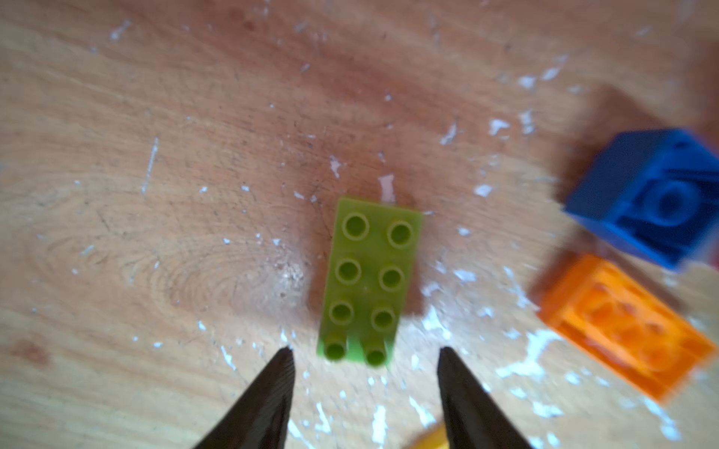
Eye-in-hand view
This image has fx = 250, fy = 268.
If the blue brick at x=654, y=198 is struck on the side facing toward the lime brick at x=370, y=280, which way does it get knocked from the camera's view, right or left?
right
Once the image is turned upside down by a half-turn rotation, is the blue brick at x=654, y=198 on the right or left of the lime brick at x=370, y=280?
left
